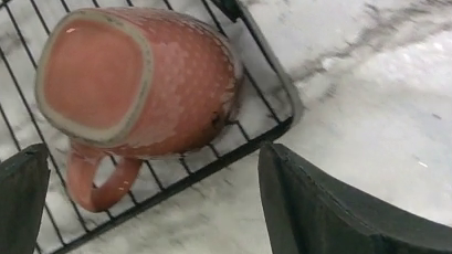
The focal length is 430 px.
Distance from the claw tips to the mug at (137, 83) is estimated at 3 cm.
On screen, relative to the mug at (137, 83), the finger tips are lower.
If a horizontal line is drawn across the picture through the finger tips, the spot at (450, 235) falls below it.
